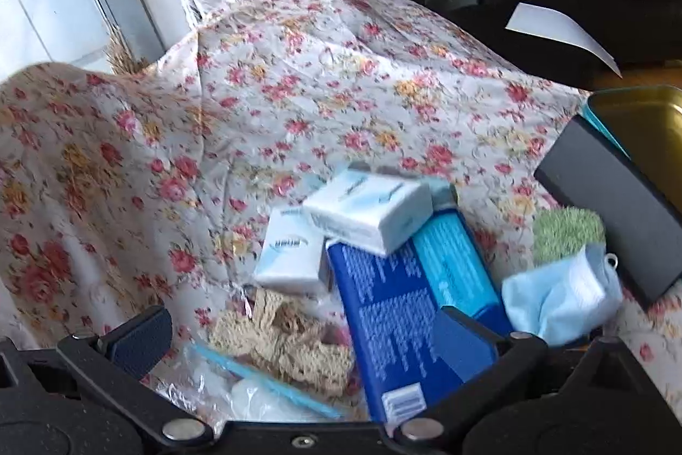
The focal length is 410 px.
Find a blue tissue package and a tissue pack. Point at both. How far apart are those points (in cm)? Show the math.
Blue tissue package: at (393, 298), depth: about 22.5 cm
Tissue pack: at (371, 213), depth: about 22.8 cm
Gap in the image plane: about 5.1 cm
Depth gap = 22.8 - 22.5 = 0.3 cm
Straight-line distance = sqrt(gap in the image plane^2 + depth gap^2) = sqrt(5.1^2 + 0.3^2) = 5.1 cm
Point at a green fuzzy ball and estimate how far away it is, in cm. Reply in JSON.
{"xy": [561, 232], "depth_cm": 23.4}
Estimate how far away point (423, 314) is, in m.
0.214
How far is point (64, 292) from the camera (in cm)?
24.1
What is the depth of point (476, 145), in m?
0.362
